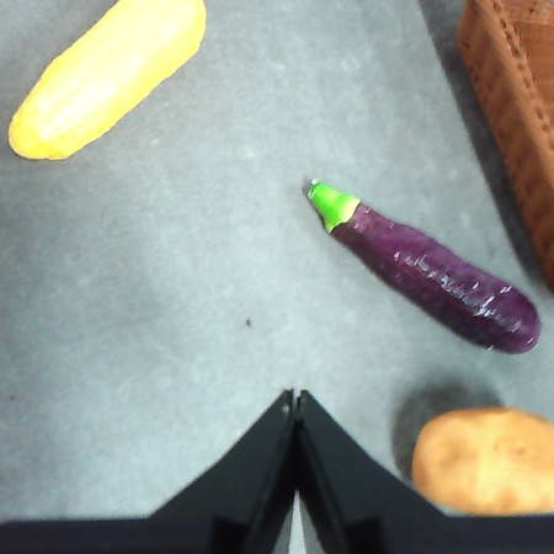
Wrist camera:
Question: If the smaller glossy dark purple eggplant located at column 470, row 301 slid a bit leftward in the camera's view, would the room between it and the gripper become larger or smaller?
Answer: smaller

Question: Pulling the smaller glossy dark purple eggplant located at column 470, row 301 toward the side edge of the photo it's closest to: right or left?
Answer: right

